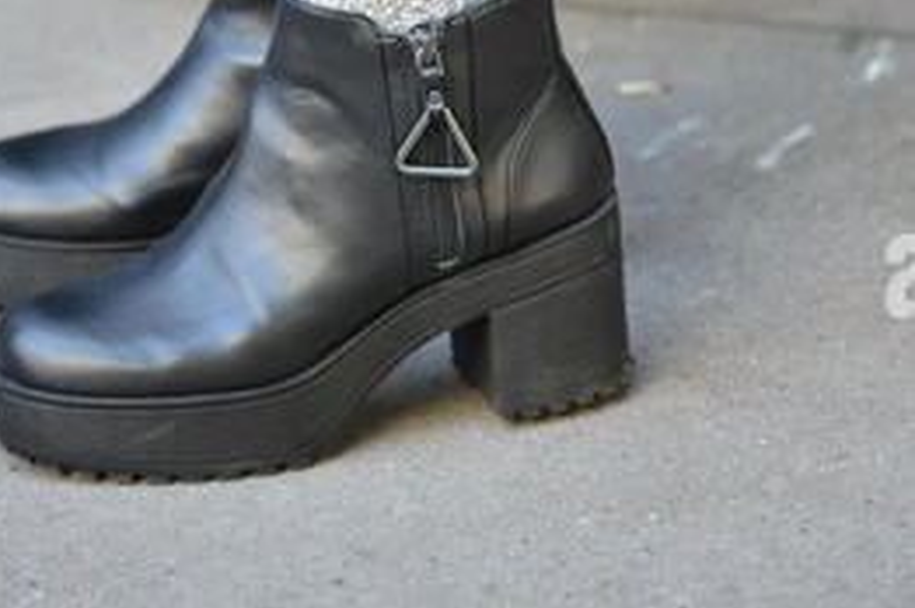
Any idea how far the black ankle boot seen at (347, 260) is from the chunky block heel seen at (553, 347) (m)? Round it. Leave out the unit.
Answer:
0.1
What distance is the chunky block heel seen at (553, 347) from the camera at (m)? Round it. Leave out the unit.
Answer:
1.5
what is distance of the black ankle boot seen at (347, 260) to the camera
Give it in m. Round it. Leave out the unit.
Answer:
1.4
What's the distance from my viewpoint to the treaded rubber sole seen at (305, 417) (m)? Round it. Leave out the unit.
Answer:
1.4
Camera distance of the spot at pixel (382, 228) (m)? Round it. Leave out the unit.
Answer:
1.4
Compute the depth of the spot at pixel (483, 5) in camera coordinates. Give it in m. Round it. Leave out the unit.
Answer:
1.4
